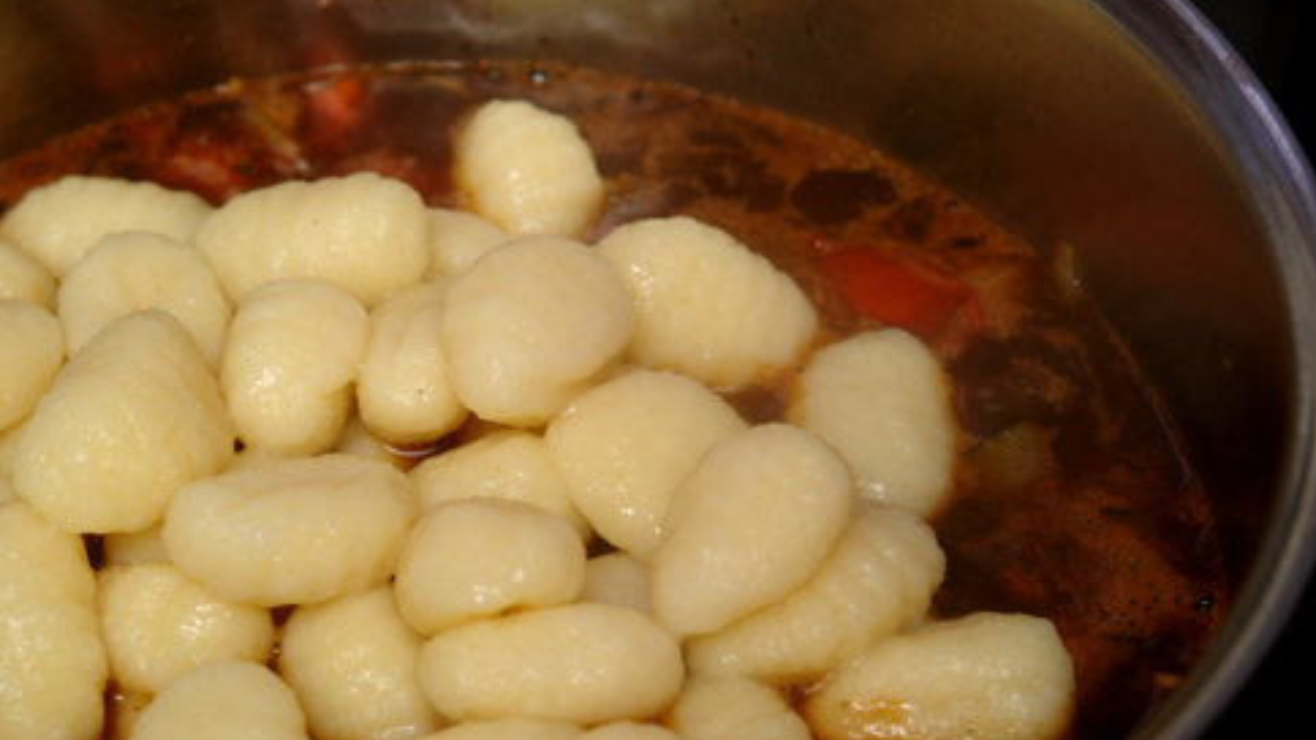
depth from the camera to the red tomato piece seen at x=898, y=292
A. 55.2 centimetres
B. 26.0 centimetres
B
